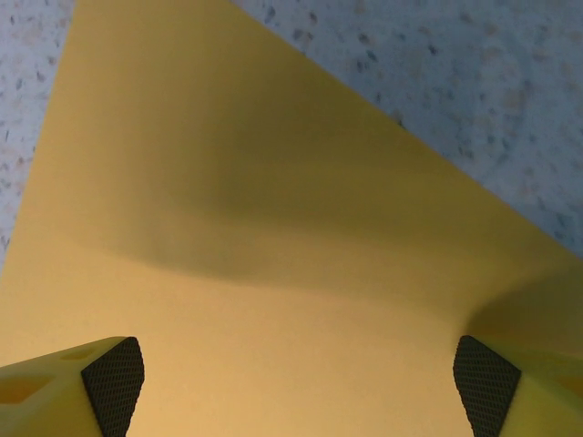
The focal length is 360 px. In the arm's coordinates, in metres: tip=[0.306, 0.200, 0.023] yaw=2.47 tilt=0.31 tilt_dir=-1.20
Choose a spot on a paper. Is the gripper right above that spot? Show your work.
Paper: pixel (273, 273)
Where the gripper would land: (311, 322)
Error right in the picture ~ -0.012 m
Error up in the picture ~ 0.015 m
Picture right, in the arm's axes = (cos(yaw), sin(yaw)) = (cos(2.47), sin(2.47)) = (-0.783, 0.622)
Picture up, in the arm's axes = (-sin(yaw), cos(yaw)) = (-0.622, -0.783)
Move = error right * picture right + error up * picture up = -0.012 * (-0.783, 0.622) + 0.015 * (-0.622, -0.783) = (0.000, -0.019) m
New position = tip + move = (0.306, 0.200) + (0.000, -0.019) = (0.306, 0.181) m
Distance to move = sqrt(0.000**2 + (-0.019)**2) = 0.019 m
Lined up (within 0.02 m)? 0.019 < 0.02, so yes
